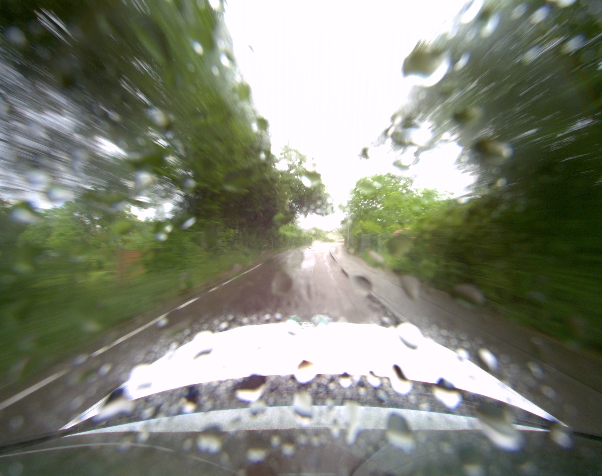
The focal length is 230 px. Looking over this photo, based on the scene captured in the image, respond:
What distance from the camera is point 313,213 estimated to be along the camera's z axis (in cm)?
1896

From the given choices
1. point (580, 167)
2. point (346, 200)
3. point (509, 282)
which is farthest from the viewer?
point (346, 200)

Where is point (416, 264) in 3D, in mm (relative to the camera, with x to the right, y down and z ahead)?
(4046, 986, 8201)

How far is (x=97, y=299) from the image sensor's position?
13.4 ft

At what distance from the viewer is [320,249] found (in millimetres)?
26222

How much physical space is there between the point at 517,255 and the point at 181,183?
7.82m

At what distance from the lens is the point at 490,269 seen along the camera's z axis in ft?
13.5

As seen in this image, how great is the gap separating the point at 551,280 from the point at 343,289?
166 inches

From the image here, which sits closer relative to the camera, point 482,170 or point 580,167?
point 580,167

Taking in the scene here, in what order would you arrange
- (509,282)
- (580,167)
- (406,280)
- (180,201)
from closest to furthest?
(580,167), (509,282), (406,280), (180,201)

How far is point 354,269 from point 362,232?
7.27 meters

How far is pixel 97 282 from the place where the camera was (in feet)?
14.2

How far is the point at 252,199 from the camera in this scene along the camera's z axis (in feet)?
38.2

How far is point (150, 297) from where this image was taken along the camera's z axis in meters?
4.50

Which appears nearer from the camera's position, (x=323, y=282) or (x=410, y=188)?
(x=410, y=188)

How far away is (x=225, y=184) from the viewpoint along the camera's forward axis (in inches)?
272

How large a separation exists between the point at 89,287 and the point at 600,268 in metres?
6.98

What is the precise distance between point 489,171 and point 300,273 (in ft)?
23.5

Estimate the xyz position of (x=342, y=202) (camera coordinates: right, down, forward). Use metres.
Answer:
(4.71, -4.28, 28.63)

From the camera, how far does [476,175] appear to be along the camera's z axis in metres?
3.95

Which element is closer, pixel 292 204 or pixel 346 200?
pixel 292 204

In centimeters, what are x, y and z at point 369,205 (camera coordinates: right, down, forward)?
(797, -378, 2784)

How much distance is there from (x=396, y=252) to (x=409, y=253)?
48 cm
